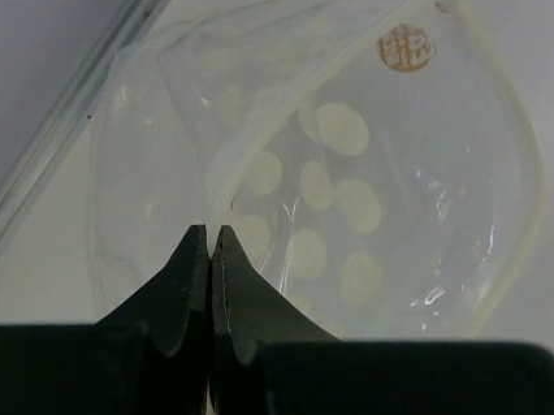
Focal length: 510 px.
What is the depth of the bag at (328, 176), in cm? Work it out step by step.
Physical size ≈ 36.9 cm
Edges: (89, 245), (528, 120)
Size in pixels = √((528 − 89)² + (245 − 120)²) = 456 px
Distance from the camera = focal length × physical size / size in pixels = 510 × 36.9 / 456 = 41.3 cm
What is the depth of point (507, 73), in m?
0.388
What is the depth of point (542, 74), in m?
0.381
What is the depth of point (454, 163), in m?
0.383
